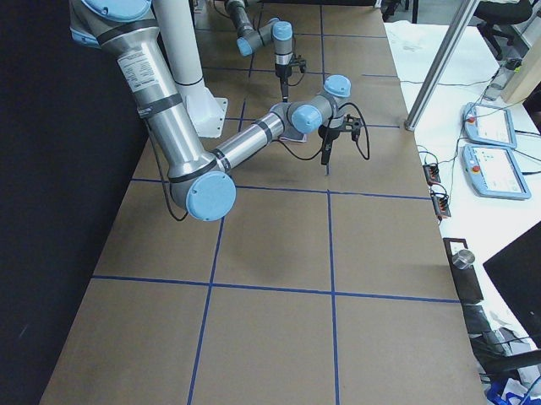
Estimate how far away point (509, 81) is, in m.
1.667
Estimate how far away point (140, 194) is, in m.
1.207
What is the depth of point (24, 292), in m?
0.858
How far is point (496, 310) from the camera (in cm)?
106.4
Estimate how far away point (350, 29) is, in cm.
197.0
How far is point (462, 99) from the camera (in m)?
1.735
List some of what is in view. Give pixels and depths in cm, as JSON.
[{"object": "silver metal cylinder", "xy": [464, 258], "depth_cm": 109.4}, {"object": "black office chair", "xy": [491, 17], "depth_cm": 305.6}, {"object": "aluminium frame post", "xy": [444, 60], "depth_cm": 114.2}, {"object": "black metal plate", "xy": [468, 288], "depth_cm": 105.5}]
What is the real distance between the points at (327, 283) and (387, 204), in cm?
41.0
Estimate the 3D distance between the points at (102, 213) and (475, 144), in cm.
170.7
